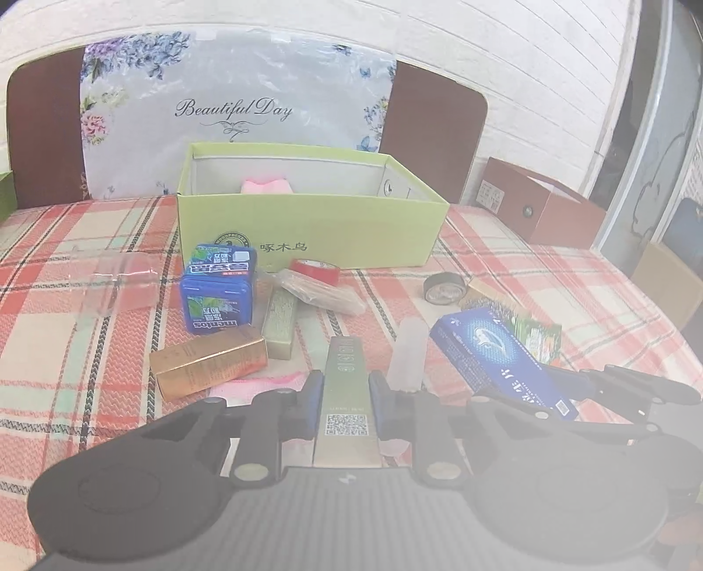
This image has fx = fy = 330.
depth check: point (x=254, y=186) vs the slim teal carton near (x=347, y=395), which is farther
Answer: point (x=254, y=186)
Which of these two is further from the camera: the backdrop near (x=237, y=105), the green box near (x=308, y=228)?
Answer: the backdrop
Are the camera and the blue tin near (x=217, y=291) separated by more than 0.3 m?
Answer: nope
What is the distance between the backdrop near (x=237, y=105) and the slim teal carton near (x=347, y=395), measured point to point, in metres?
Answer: 0.436 m
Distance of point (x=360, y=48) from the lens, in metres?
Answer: 0.392 m
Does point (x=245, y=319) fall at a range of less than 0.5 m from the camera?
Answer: yep
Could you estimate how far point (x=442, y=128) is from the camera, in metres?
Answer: 0.509 m
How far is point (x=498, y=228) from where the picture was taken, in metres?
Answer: 0.546 m
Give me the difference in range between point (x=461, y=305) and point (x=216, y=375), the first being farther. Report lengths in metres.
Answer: 0.140 m
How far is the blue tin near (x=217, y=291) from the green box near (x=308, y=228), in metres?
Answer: 0.114 m
